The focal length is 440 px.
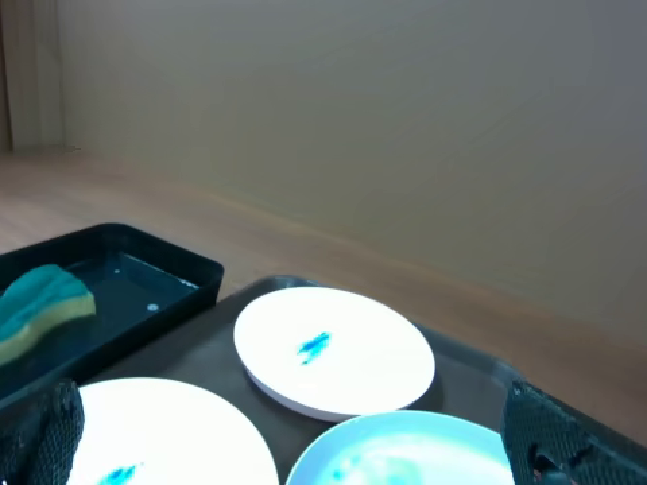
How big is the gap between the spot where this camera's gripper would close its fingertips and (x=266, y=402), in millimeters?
275

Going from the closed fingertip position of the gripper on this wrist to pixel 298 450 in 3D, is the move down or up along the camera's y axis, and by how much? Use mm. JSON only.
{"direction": "down", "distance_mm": 115}

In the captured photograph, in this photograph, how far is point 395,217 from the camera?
2.158ft

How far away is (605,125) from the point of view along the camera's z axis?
1.668ft

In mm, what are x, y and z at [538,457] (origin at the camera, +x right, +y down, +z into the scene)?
(40, 41, 85)

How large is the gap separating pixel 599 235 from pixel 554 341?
0.140m

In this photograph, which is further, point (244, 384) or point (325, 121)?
point (325, 121)

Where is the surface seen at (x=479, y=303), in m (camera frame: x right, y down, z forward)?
(0.198, 0.078, 0.573)

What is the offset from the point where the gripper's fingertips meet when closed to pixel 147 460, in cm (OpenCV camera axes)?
(-10.9, 10.9, 18.5)

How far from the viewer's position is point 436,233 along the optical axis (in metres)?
0.636

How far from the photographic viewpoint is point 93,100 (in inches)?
35.22

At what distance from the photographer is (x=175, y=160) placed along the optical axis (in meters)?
0.832

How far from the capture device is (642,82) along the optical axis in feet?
1.586

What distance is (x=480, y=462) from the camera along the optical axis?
316 mm

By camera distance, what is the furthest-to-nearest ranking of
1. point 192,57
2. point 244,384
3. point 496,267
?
1. point 192,57
2. point 496,267
3. point 244,384

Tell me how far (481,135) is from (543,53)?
110 mm

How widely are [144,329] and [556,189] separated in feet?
1.617

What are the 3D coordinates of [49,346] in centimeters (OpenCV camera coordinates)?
(-23.6, 9.0, 35.8)

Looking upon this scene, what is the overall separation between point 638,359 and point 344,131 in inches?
18.15

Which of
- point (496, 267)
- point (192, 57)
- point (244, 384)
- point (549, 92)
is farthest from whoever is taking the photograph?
point (192, 57)

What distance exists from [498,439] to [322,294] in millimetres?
226

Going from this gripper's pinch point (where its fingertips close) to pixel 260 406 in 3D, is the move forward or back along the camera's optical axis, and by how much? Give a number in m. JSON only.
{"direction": "forward", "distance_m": 0.251}

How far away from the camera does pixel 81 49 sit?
0.868 meters

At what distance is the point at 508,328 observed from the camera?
1.733 ft

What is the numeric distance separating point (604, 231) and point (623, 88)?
0.161 m

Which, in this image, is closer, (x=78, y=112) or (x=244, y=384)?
(x=244, y=384)

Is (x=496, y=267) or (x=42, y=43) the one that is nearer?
(x=496, y=267)
